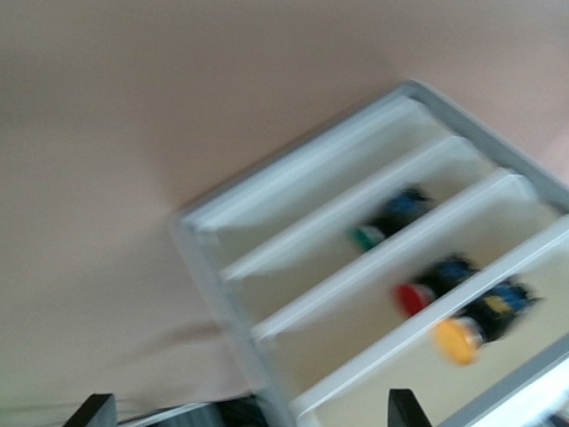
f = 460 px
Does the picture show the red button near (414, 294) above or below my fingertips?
Above.
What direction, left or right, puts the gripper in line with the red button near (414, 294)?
Right.
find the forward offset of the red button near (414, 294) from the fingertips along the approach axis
Approx. 210 mm.
